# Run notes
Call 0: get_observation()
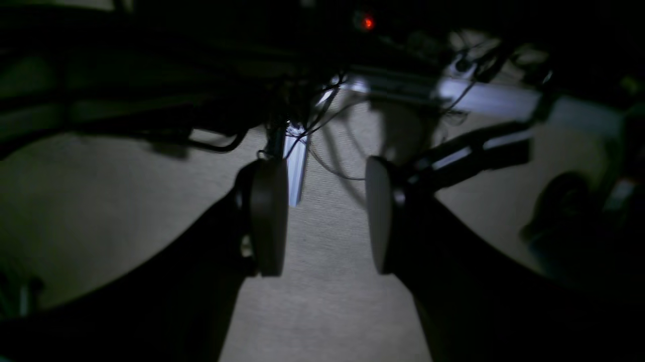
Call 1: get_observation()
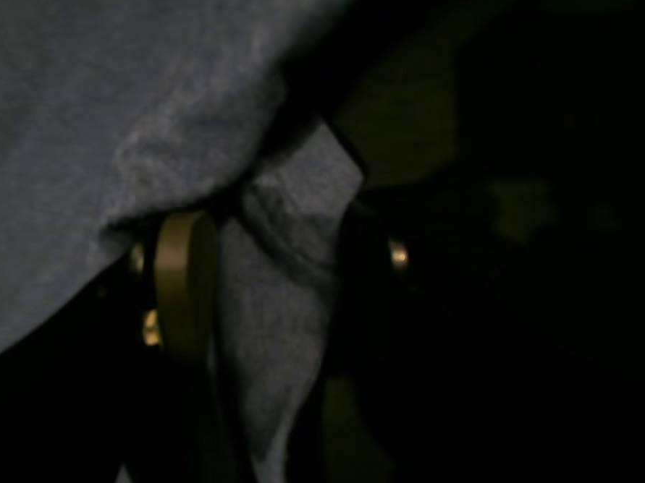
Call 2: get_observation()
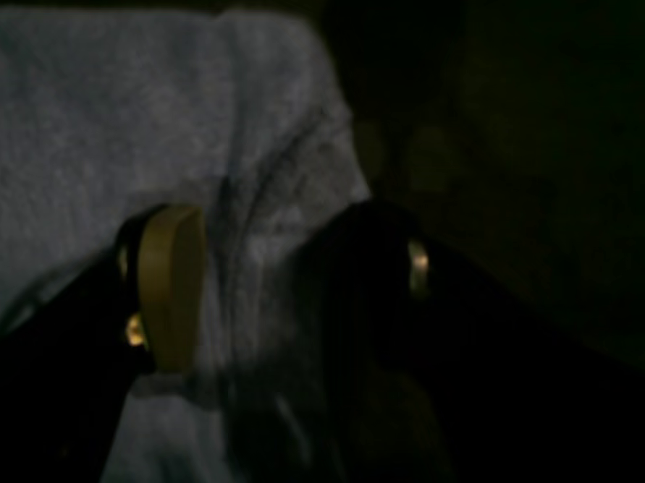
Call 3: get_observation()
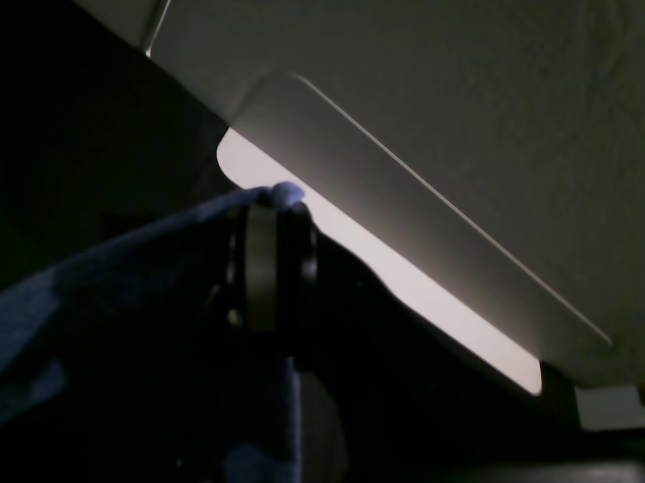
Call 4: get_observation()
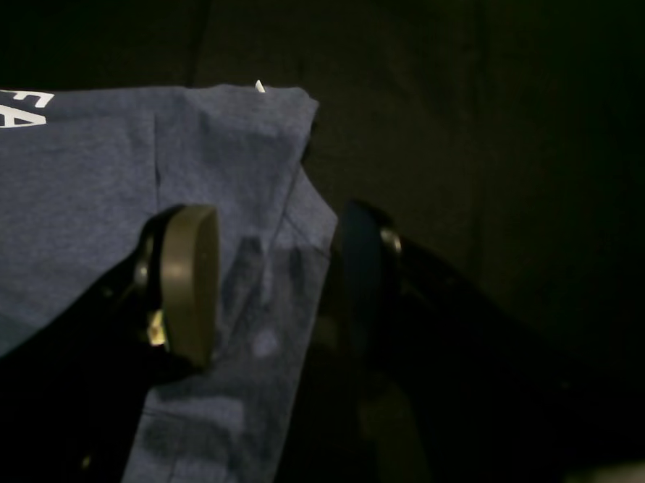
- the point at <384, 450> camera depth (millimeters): 241
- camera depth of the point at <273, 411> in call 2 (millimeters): 111
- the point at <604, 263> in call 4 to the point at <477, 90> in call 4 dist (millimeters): 163
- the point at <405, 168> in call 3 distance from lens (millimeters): 390
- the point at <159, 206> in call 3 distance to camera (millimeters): 323
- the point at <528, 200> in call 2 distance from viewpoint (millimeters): 127
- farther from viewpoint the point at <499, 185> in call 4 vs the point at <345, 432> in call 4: point at <499, 185> in call 4
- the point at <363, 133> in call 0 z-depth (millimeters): 734
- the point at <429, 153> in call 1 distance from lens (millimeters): 132
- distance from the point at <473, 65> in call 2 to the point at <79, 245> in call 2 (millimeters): 130
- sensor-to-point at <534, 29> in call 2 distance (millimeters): 124
